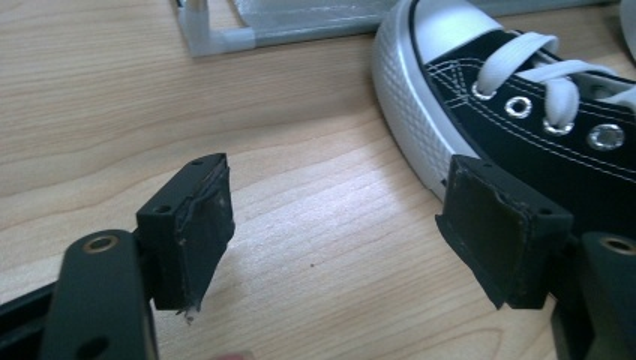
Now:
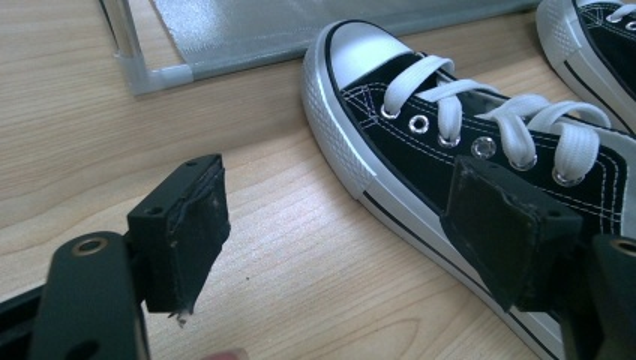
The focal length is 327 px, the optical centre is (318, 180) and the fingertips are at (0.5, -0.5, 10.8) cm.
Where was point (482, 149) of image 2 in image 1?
[603, 138]
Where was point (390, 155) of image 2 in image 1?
[481, 140]
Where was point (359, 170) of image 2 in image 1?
[441, 154]
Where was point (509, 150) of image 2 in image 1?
out of view
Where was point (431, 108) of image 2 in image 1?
[535, 90]
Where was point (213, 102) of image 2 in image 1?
[275, 72]
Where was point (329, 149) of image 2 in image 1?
[404, 130]
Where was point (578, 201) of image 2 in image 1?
out of view
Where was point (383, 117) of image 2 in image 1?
[474, 97]
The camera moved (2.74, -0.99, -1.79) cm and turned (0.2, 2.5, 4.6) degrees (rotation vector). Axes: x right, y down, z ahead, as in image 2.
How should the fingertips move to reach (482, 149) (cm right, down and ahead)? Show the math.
Same point in image 1: (603, 138)
Lens distortion: small
With the camera's turn undone = (603, 138) rotated by (-0.2, -2.5, -4.6) degrees = (575, 119)
Shift in x = 575 - 482 = 93 px
Pixels from centre = 575 - 318 = 257 px
Depth = (focal length * move right - pixels from centre * move ahead) / shift = (327 * 2.74 - 257 * (-1.79)) / 93 = (895.98 - (-460.03)) / 93 = 1356.01 / 93 = 14.6 cm
Right of the camera = (x - centre x) * depth / focal length = (482 - 318) * 14.6 / 327 = 7.3 cm
Down from the camera = (y - centre y) * depth / focal length = (149 - 180) * 14.6 / 327 = -1.4 cm
From the fingertips = (right, down, depth) - fingertips = (7.3, -1.4, 14.6) - (0.5, -0.5, 10.8) = (6.8, -0.9, 3.8) cm
Would the fingertips close on that exact spot? no
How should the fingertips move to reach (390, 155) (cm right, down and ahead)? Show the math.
Same point in image 1: (481, 140)
Lens distortion: small
With the camera's turn undone = (481, 140) rotated by (-0.2, -2.5, -4.6) degrees = (460, 130)
Shift in x = 460 - 390 = 70 px
Pixels from centre = 460 - 318 = 142 px
Depth = (focal length * move right - pixels from centre * move ahead) / shift = (327 * 2.74 - 142 * (-1.79)) / 70 = (895.98 - (-254.18)) / 70 = 1150.16 / 70 = 16.4 cm
Right of the camera = (x - centre x) * depth / focal length = (390 - 318) * 16.4 / 327 = 3.6 cm
Down from the camera = (y - centre y) * depth / focal length = (155 - 180) * 16.4 / 327 = -1.3 cm
From the fingertips = (right, down, depth) - fingertips = (3.6, -1.3, 16.4) - (0.5, -0.5, 10.8) = (3.1, -0.8, 5.6) cm
Would the fingertips close on that exact spot? no
